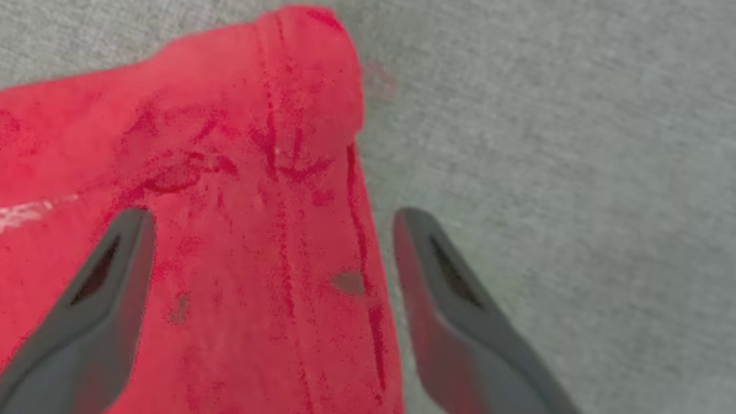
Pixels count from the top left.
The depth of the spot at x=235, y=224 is 5.2 in.
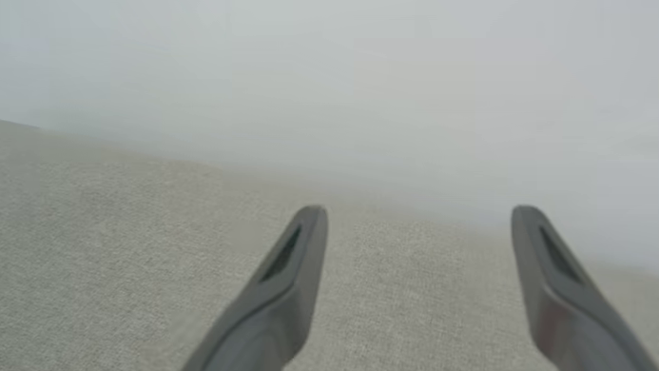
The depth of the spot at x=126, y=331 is 13.0 in.
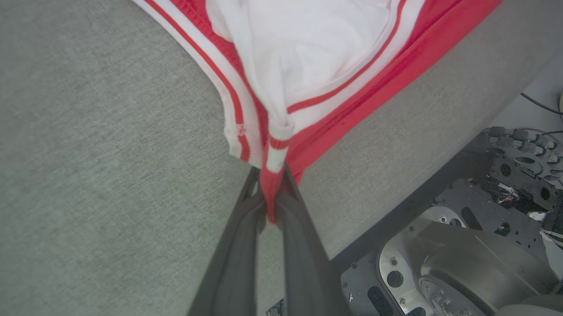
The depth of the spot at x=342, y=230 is 5.6 in.
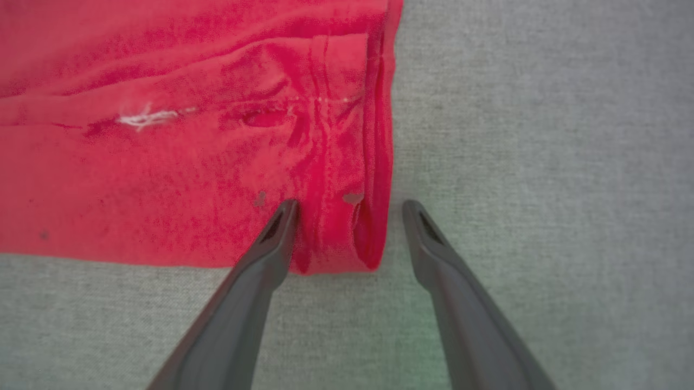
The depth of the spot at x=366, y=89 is 3.9 in.
